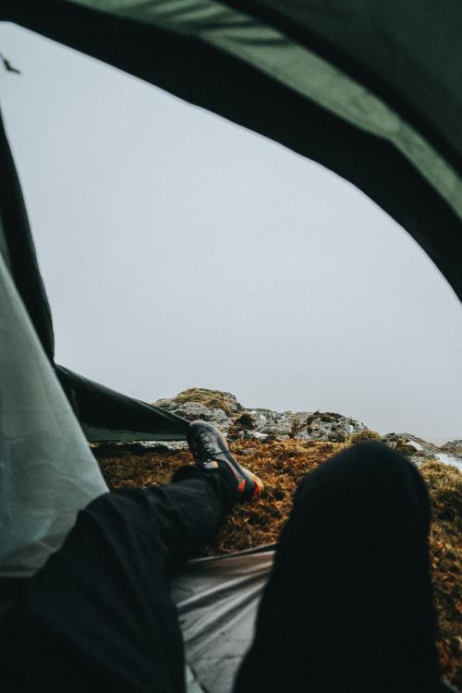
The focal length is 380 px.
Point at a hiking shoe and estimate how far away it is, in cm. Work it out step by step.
Pixel: (221, 457)
Edge pixels: (189, 424), (258, 495)
Size in pixels = sqrt((258 - 189)^2 + (495 - 424)^2) = 99 px
Actual size ≈ 26.0 cm
Distance = focal length * actual size / size in pixels = 380 * 26.0 / 99 = 99.8 cm
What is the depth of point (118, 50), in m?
0.584
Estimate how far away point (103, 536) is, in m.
0.589
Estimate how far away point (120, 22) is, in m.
0.569
